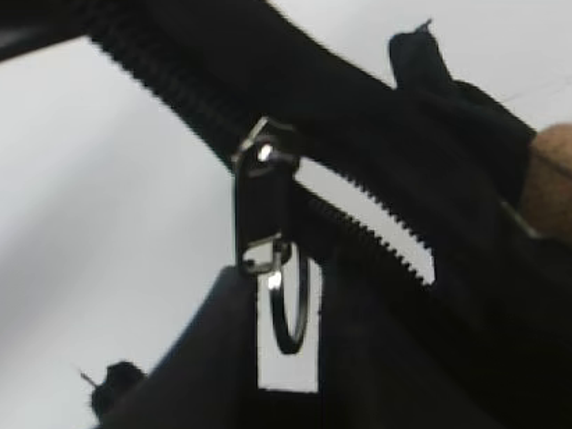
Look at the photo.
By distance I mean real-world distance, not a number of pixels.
How long would a straight line from point [359, 328] to point [483, 160] be? Tell me briefly. Around 5.2 cm.
How far is point [359, 328] from where the picture was taken? Tell me briefly. Around 9.4 cm.
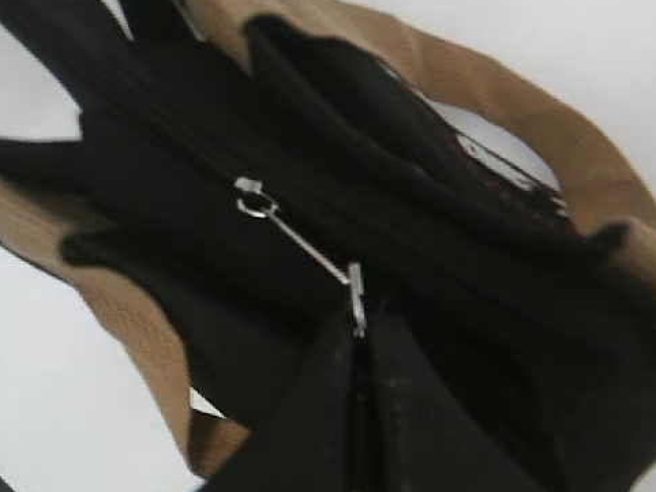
How long would a straight line from point [529, 179] to point [490, 91] be? Tell me briefly. Around 4.6 cm.
How far is point [214, 457] from where the picture was taken? Tell me briefly. Around 26.1 cm.
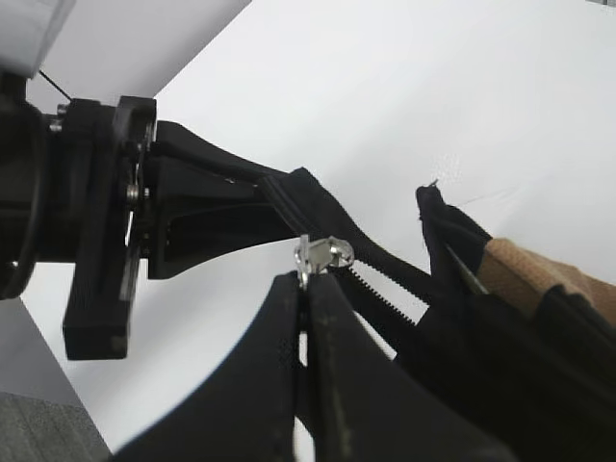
How long would a straight line from point [479, 204] to point [494, 379] be? Tell me briefly. Around 23.6 cm.
How far is point [494, 379] from where the picture was taken? Tell me briefly. Around 15.6 cm.
